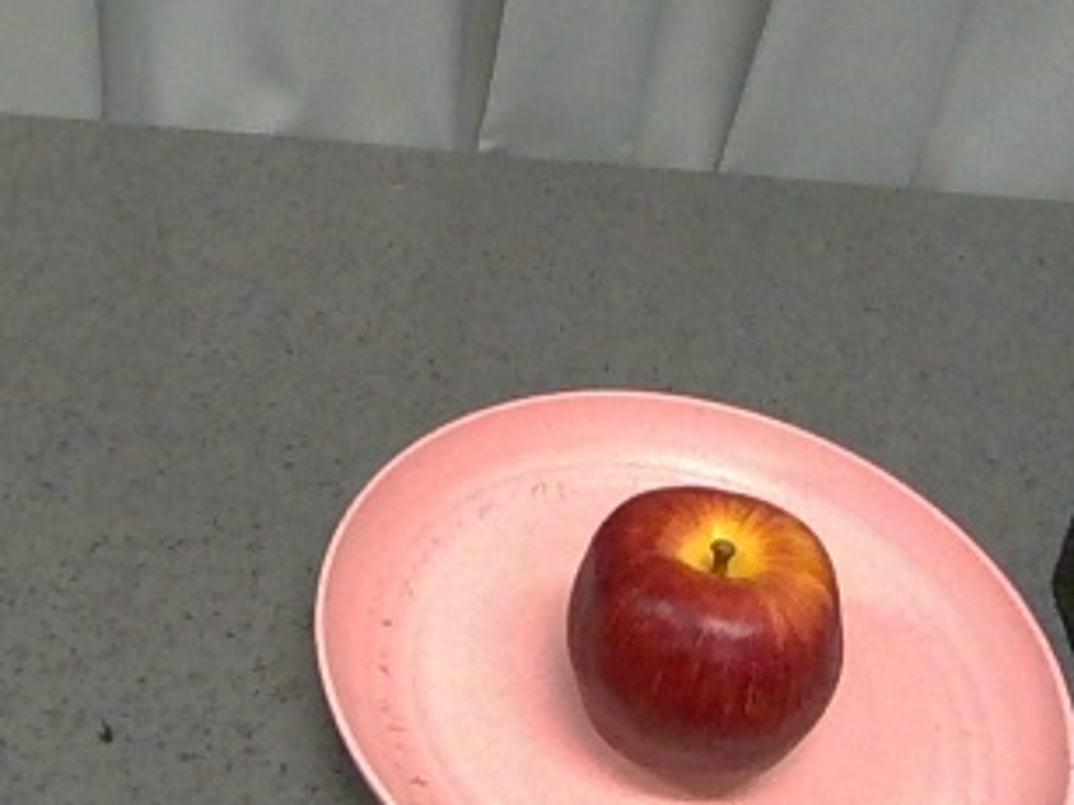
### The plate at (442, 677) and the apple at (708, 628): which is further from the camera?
The plate

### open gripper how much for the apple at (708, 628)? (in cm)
Around 7.4 cm

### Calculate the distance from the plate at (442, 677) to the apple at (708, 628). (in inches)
Around 3.8 in

